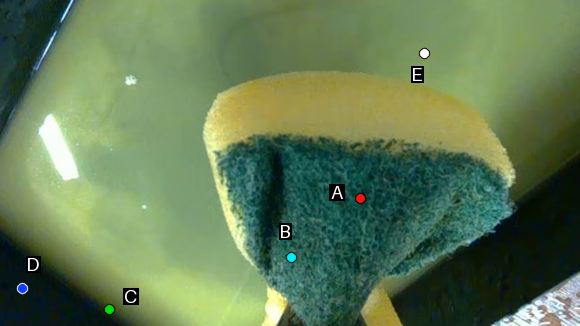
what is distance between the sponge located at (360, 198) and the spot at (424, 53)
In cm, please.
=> 9 centimeters.
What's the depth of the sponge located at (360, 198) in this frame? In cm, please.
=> 6 centimeters.
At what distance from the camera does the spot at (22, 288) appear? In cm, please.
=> 20 centimeters.
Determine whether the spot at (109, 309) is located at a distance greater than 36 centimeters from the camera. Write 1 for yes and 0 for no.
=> 0
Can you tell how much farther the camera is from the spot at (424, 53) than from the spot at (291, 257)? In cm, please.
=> 7 centimeters.
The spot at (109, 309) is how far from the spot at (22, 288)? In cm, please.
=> 4 centimeters.
